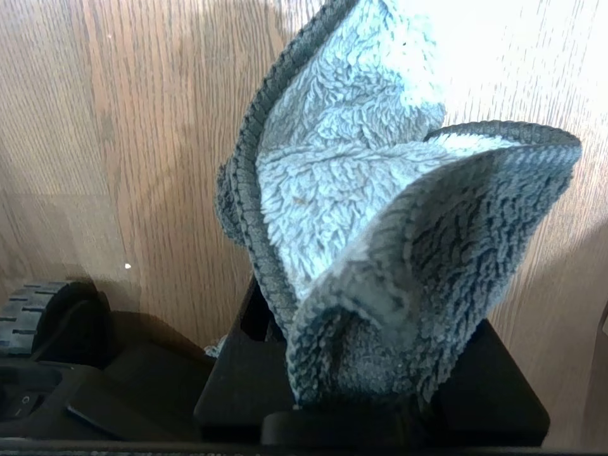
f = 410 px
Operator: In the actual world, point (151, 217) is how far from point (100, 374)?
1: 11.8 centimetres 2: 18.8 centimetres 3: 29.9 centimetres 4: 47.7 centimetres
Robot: 2: 18.8 centimetres
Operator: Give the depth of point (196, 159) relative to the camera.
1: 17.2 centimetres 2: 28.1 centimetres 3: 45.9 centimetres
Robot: 3: 45.9 centimetres
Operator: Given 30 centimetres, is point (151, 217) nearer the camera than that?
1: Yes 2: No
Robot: 2: No
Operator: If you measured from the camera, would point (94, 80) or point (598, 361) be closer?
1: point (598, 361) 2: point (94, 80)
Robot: 2: point (94, 80)
